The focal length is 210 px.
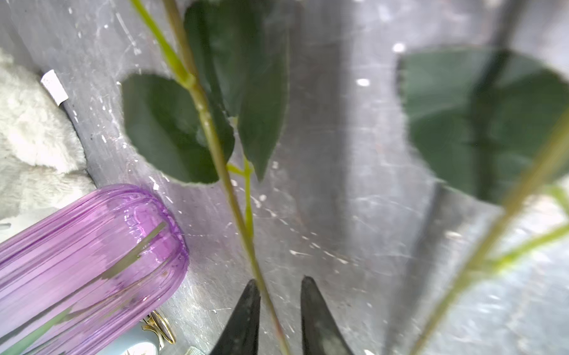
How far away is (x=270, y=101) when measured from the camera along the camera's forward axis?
0.273ft

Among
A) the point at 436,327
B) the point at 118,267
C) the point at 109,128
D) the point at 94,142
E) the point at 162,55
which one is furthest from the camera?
the point at 94,142

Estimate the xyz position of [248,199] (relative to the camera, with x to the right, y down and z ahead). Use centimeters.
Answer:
(-2.0, 1.1, 11.6)

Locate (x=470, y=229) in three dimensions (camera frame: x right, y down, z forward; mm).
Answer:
(57, 15, 66)

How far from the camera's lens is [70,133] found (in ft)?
0.724

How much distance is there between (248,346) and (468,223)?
0.250 feet

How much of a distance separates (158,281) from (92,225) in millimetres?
62

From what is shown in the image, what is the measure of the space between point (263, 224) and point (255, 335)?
0.161 feet

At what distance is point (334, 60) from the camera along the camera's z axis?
6.7cm

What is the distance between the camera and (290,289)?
5.06 inches

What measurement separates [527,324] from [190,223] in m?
0.177

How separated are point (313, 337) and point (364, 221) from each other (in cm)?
4.2

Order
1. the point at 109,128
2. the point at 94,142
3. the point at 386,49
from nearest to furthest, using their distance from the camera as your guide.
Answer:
1. the point at 386,49
2. the point at 109,128
3. the point at 94,142

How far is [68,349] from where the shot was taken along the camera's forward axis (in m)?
0.132

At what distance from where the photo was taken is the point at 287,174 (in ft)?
0.313

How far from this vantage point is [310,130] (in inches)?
3.18

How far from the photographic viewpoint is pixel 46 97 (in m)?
0.203

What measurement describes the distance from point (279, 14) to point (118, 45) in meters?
0.115

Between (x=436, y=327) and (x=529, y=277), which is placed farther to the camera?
(x=436, y=327)

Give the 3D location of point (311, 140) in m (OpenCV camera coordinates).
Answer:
(0.010, -0.014, 0.083)

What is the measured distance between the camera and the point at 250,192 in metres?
0.114

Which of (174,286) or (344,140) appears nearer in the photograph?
(344,140)

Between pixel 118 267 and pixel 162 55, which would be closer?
pixel 162 55
